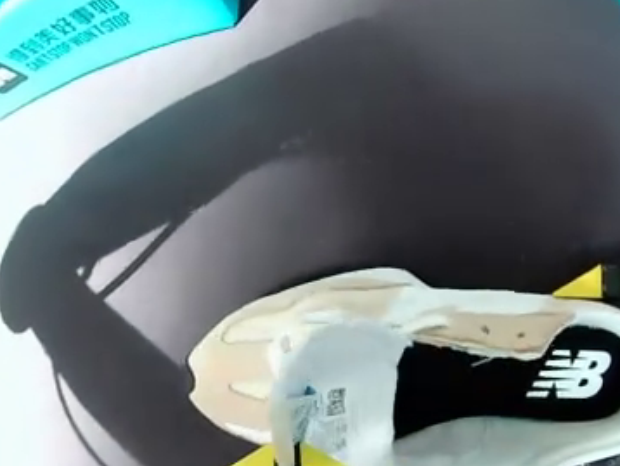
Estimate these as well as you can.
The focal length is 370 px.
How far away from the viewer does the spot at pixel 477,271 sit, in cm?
22.6 cm.
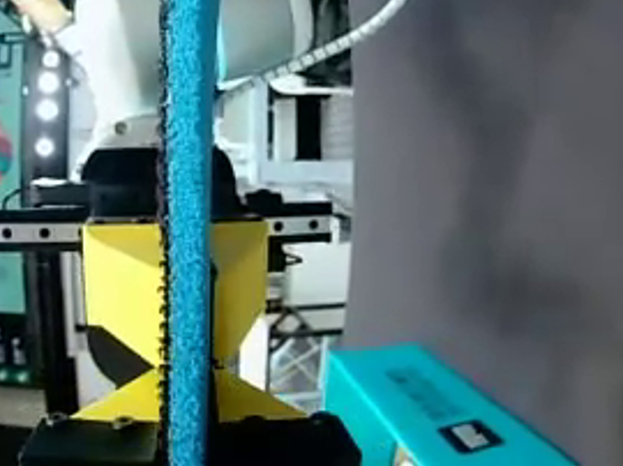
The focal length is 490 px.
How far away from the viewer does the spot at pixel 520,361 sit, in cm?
48.4 cm.
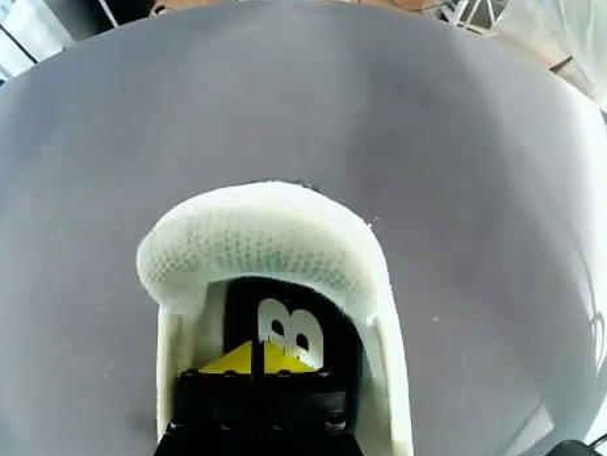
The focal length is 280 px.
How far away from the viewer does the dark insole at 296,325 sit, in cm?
10.6 cm.
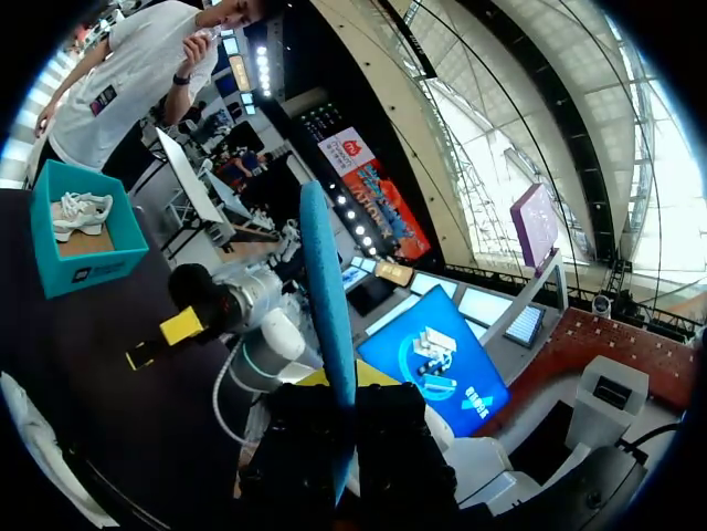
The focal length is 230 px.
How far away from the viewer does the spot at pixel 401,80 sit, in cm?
428.1 cm.
